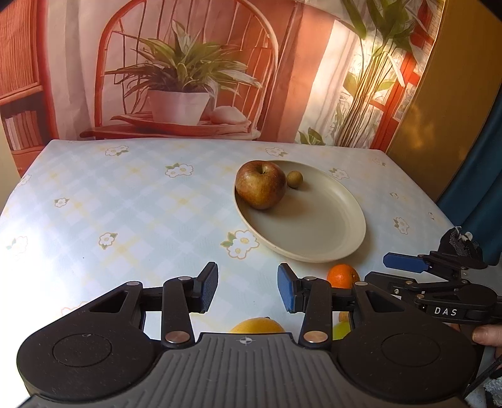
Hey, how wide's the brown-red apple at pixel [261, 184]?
around 6.5 centimetres

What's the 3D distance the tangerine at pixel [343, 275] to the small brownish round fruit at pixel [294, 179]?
around 17.6 centimetres

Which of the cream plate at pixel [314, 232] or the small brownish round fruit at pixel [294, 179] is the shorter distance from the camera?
the cream plate

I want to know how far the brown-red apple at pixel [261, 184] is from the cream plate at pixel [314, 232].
around 10.0 centimetres

